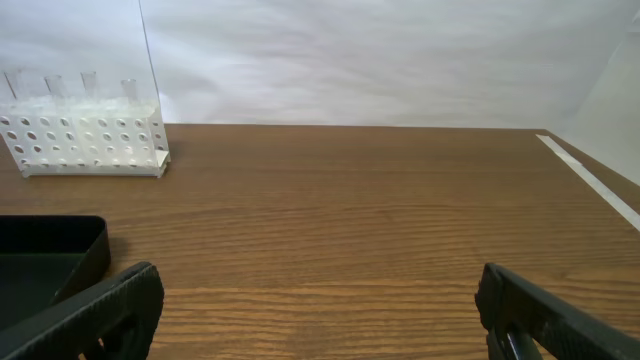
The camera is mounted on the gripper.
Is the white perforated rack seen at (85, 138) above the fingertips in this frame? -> yes
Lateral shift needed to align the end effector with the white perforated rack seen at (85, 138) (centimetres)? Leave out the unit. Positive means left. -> 31.6
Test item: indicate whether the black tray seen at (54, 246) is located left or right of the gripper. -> left
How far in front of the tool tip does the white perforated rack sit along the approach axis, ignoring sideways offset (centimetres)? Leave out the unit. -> 28.6
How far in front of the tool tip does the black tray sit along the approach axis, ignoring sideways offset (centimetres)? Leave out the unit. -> 14.1
